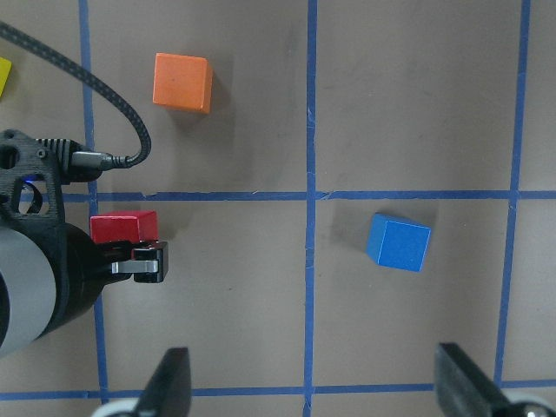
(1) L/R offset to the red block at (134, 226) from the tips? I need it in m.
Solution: Left: 0.154 meters
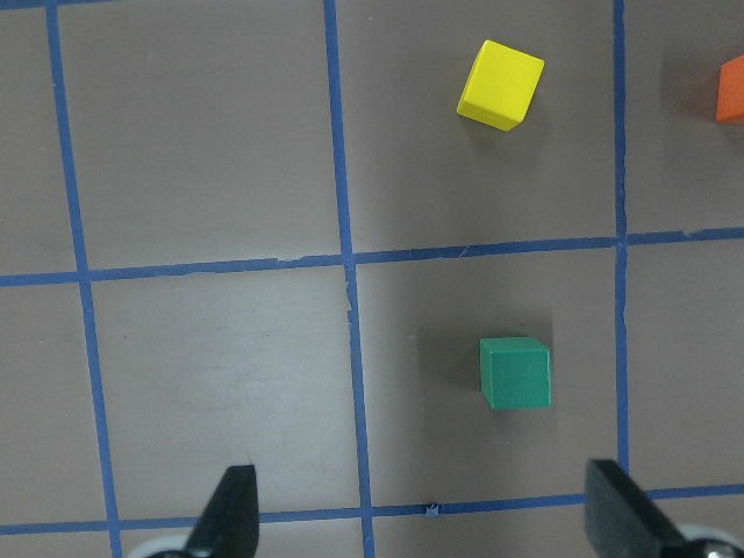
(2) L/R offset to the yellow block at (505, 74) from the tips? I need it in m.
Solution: Right: 0.085 meters
